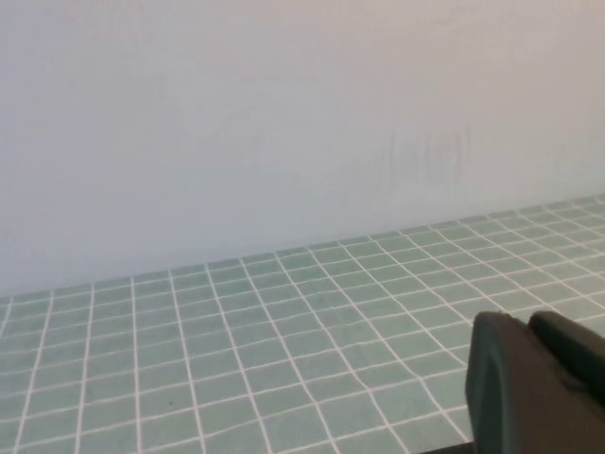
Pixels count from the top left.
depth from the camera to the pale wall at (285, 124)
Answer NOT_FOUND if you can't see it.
Around 74.7 centimeters.

